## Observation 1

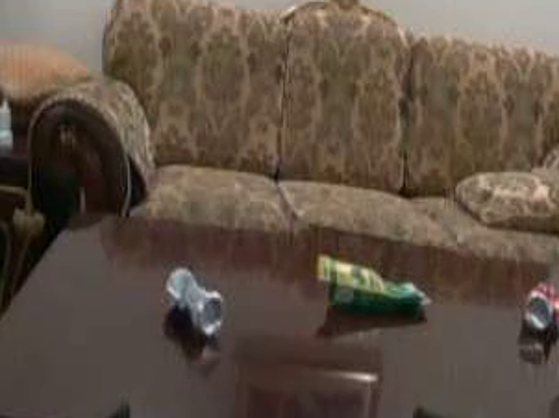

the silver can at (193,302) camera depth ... 1.0 meters
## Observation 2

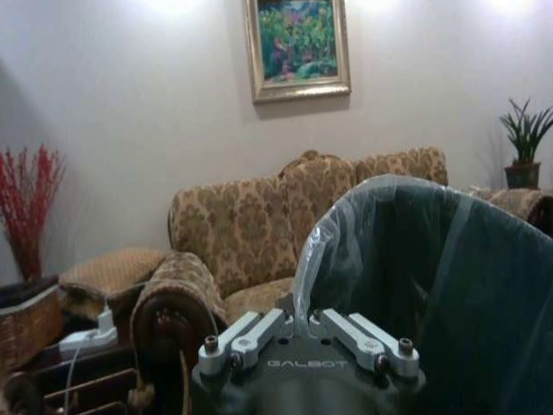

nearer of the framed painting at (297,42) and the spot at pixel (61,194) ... the spot at pixel (61,194)
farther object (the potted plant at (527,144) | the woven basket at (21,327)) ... the potted plant
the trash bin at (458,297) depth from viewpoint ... 0.3 meters
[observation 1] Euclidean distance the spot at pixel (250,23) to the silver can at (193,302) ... 1.6 meters
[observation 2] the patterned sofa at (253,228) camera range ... 1.8 meters
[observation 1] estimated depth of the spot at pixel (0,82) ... 2.2 meters
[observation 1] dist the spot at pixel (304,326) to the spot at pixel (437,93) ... 1.7 meters
